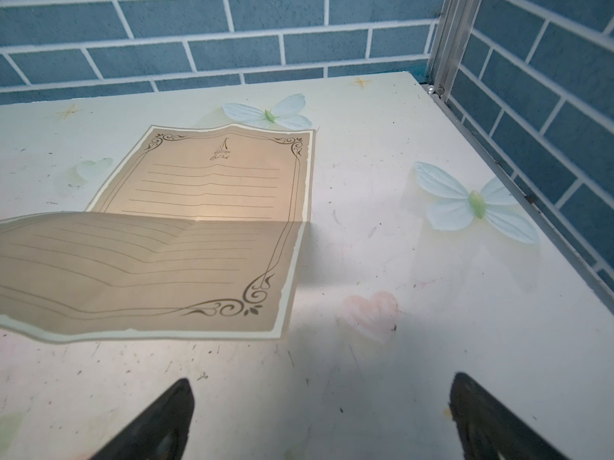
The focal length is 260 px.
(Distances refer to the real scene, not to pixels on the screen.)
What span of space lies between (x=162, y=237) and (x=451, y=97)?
439mm

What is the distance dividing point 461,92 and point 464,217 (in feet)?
0.867

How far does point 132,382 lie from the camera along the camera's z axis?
14.9 cm

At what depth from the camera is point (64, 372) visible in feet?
0.506

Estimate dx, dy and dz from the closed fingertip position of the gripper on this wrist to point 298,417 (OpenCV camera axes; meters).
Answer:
(-0.007, 0.039, 0.042)

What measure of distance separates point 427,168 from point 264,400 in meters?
0.233

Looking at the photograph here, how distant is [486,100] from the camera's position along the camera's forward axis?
335 millimetres

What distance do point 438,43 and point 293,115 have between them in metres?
0.243

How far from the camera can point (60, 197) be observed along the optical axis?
248 millimetres

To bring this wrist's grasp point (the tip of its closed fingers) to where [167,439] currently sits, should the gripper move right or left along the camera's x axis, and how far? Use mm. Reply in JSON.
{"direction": "left", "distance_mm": 45}

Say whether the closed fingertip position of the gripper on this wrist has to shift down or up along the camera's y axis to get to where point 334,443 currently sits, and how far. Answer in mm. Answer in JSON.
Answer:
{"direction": "down", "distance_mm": 47}

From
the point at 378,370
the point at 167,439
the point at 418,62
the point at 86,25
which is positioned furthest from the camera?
the point at 418,62

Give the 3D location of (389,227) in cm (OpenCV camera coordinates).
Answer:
(6.8, -0.1, 21.1)

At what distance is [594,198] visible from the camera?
0.730 feet

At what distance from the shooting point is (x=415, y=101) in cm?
33.5

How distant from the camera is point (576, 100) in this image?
0.226 metres

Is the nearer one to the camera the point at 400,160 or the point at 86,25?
the point at 400,160

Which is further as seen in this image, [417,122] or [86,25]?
[86,25]

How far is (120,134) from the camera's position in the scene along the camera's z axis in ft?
1.014

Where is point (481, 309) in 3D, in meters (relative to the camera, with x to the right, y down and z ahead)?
(0.116, 0.050, 0.165)

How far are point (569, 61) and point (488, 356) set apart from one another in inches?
10.28

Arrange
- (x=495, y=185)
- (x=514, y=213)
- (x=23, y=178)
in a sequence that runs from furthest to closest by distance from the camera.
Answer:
(x=23, y=178) → (x=495, y=185) → (x=514, y=213)

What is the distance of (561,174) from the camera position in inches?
9.85

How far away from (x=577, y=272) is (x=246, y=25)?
16.79 inches

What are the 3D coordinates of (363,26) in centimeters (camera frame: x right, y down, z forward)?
(8.0, -26.1, 36.5)

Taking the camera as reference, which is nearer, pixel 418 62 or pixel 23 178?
pixel 23 178

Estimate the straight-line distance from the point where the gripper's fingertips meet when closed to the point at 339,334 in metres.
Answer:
0.071
